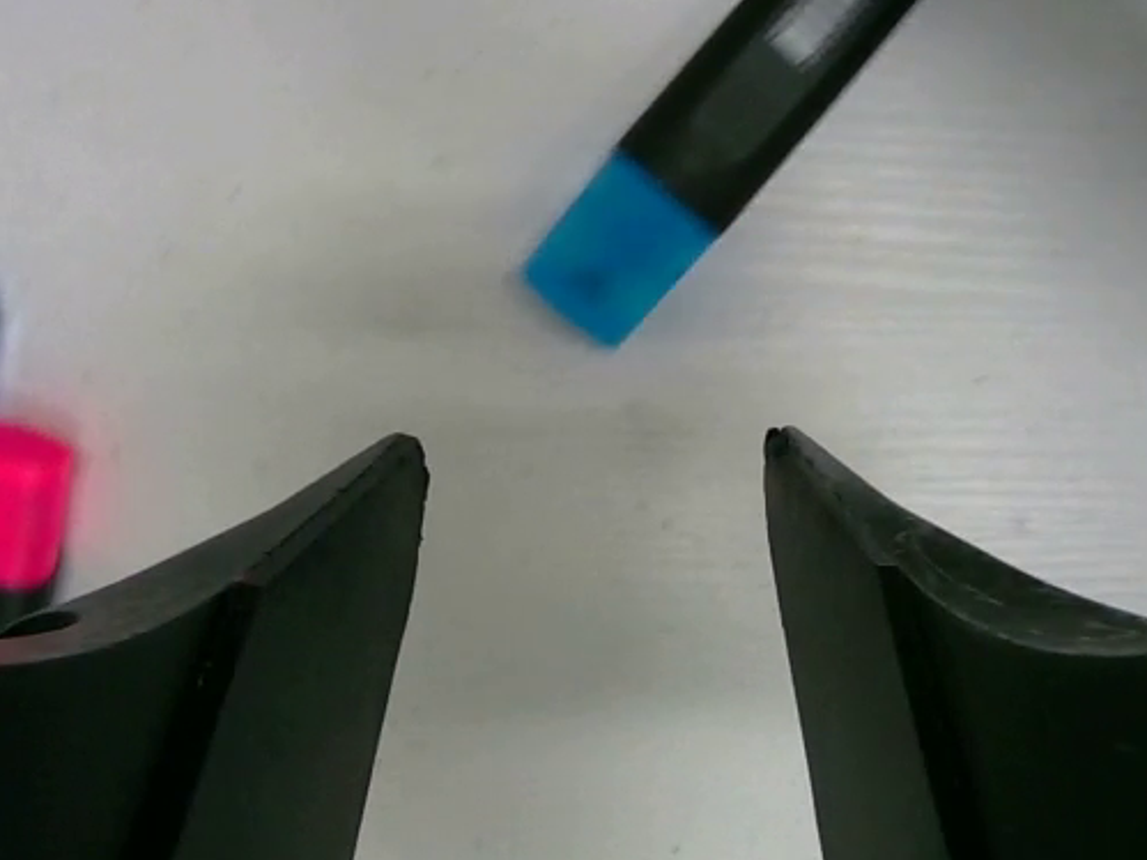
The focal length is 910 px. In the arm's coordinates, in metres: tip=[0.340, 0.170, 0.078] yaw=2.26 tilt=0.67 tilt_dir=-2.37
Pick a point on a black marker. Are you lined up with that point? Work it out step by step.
Black marker: at (766, 74)
Going straight down, the gripper lands at: (617, 370)
Error right in the picture ≈ 0.031 m
Error up in the picture ≈ 0.063 m
Picture right, in the arm's axes = (cos(yaw), sin(yaw)) = (cos(2.26), sin(2.26)) = (-0.636, 0.772)
Picture up, in the arm's axes = (-sin(yaw), cos(yaw)) = (-0.772, -0.636)
Move = error right · picture right + error up · picture up = 0.031 · (-0.636, 0.772) + 0.063 · (-0.772, -0.636) = (-0.068, -0.016) m
Target = tip + move = (0.340, 0.170) + (-0.068, -0.016) = (0.272, 0.154) m
Distance to move = √((-0.068)² + (-0.016)²) = 0.070 m
Lined up (within 0.02 m)? 0.070 ≥ 0.02, so no
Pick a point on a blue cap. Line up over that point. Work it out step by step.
Blue cap: at (628, 240)
Going straight down, the gripper lands at: (617, 370)
Error right in the picture ≈ 0.003 m
Error up in the picture ≈ 0.031 m
Picture right, in the arm's axes = (cos(yaw), sin(yaw)) = (cos(2.26), sin(2.26)) = (-0.636, 0.772)
Picture up, in the arm's axes = (-sin(yaw), cos(yaw)) = (-0.772, -0.636)
Move = error right · picture right + error up · picture up = 0.003 · (-0.636, 0.772) + 0.031 · (-0.772, -0.636) = (-0.026, -0.017) m
Target = tip + move = (0.340, 0.170) + (-0.026, -0.017) = (0.314, 0.153) m
Distance to move = √((-0.026)² + (-0.017)²) = 0.031 m
Lined up already (within 0.02 m)? 0.031 ≥ 0.02, so no
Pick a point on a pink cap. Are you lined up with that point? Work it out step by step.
Pink cap: at (10, 474)
Going straight down, the gripper lands at: (617, 370)
Error right in the picture ≈ -0.135 m
Error up in the picture ≈ -0.021 m
Picture right, in the arm's axes = (cos(yaw), sin(yaw)) = (cos(2.26), sin(2.26)) = (-0.636, 0.772)
Picture up, in the arm's axes = (-sin(yaw), cos(yaw)) = (-0.772, -0.636)
Move = error right · picture right + error up · picture up = -0.135 · (-0.636, 0.772) + (-0.021) · (-0.772, -0.636) = (0.102, -0.091) m
Target = tip + move = (0.340, 0.170) + (0.102, -0.091) = (0.442, 0.079) m
Distance to move = √(0.102² + (-0.091)²) = 0.137 m
Lined up (within 0.02 m)? 0.137 ≥ 0.02, so no
